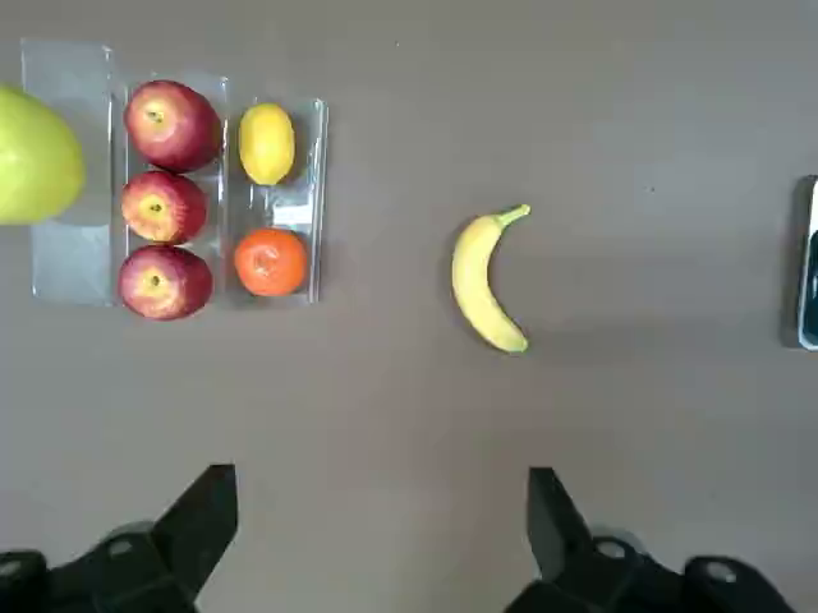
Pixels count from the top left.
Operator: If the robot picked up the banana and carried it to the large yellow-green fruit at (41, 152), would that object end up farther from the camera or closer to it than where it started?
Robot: closer
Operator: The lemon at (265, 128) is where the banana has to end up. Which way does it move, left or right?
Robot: left
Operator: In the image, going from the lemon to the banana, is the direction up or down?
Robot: down
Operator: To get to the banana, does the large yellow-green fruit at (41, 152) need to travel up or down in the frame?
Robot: down
